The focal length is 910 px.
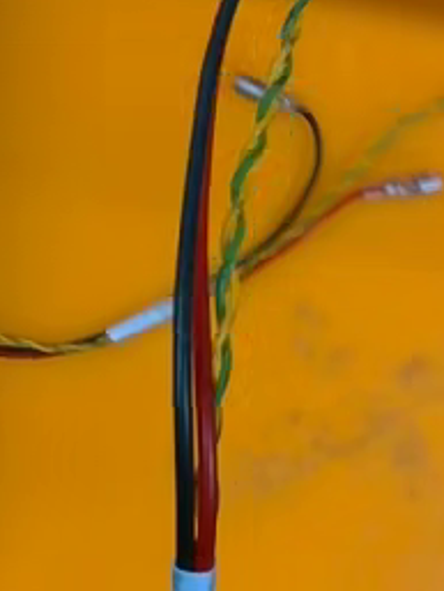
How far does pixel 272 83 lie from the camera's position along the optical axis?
251 mm

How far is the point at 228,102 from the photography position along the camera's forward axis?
25.6 cm

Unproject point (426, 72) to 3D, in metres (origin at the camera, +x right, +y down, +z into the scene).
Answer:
(0.057, -0.062, 0.253)

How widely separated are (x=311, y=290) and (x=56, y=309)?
77 millimetres

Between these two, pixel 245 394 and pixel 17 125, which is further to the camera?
pixel 245 394

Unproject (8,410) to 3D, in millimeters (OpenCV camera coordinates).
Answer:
(-67, 36, 286)

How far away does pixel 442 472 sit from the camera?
29.0cm

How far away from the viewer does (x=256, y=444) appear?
0.945 feet

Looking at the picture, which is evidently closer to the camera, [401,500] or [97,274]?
[97,274]

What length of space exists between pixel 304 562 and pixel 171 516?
4.6 cm

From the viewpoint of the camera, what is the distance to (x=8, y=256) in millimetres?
270

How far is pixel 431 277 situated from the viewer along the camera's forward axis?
27.1cm

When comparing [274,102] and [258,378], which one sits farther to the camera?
[258,378]

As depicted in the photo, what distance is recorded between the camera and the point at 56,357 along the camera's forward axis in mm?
280

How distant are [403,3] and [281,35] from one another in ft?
0.114

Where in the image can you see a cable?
(217, 284)

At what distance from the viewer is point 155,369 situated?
28.0cm

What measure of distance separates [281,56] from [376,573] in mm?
169
